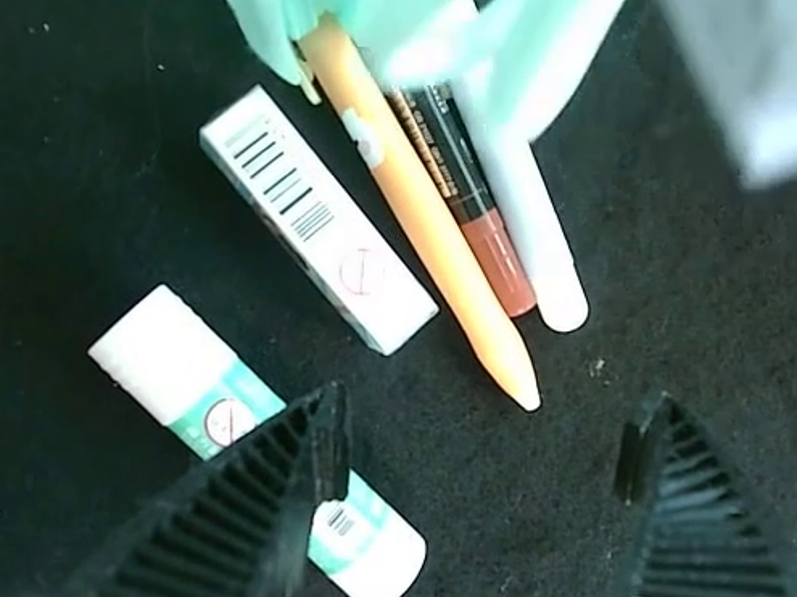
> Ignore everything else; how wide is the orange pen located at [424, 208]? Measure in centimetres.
About 1.1 centimetres.
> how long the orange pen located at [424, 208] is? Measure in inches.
About 4.2 inches.
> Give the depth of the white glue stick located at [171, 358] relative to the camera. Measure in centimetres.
About 15.6 centimetres.
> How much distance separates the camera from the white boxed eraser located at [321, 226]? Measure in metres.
About 0.161 metres.
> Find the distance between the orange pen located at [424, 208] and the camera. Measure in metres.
About 0.171 metres.
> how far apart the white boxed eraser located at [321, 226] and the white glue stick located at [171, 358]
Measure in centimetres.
About 4.3 centimetres.
